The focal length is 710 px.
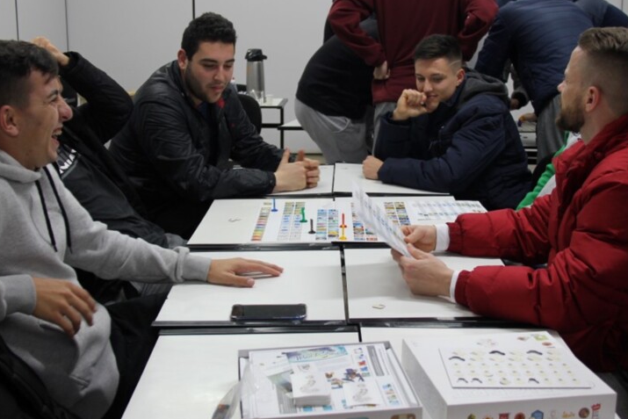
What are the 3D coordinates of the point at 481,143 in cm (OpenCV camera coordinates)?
(62, -25, 263)

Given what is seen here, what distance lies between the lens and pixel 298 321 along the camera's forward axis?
1.46 m

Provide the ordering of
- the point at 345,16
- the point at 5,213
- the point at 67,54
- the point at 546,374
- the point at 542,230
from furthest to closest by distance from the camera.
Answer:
the point at 345,16 → the point at 67,54 → the point at 542,230 → the point at 5,213 → the point at 546,374

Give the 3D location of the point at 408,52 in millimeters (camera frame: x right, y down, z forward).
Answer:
(448, -743, 3327)

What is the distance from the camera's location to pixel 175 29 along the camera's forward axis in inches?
251

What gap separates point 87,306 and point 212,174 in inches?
49.2

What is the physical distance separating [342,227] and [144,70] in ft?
15.9

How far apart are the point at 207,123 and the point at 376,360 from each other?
185 centimetres

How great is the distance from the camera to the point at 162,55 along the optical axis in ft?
21.1

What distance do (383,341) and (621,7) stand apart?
5.91 metres

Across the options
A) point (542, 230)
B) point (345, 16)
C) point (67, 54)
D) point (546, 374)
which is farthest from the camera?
point (345, 16)

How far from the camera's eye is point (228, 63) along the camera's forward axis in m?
2.68

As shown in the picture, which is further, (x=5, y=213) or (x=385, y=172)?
(x=385, y=172)

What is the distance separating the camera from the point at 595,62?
1545 millimetres

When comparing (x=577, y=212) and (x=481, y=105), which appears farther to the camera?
(x=481, y=105)

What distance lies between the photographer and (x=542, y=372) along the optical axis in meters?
1.11

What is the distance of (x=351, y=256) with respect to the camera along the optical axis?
185 cm

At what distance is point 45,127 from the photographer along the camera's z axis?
1.45 metres

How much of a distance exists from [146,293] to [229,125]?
118cm

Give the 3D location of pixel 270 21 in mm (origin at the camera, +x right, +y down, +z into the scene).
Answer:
(-388, -1697, 6355)

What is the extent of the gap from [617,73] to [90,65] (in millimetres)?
1759

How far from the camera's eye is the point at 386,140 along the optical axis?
2.93m

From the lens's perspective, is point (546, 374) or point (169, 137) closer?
point (546, 374)
